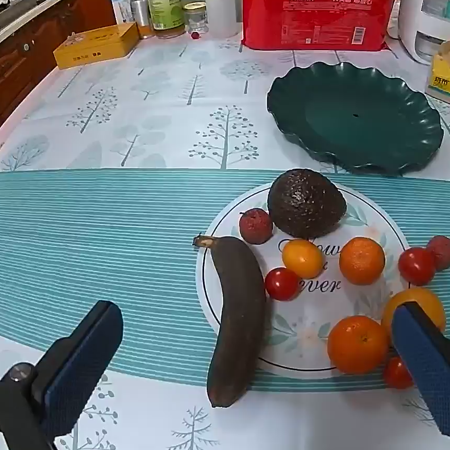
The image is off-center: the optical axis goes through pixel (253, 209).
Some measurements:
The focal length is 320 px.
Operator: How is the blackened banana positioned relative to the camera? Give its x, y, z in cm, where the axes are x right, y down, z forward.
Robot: (-1.1, 7.5, 22.5)
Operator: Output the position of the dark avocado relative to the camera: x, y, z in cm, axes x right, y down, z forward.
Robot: (4.4, -0.8, 26.7)
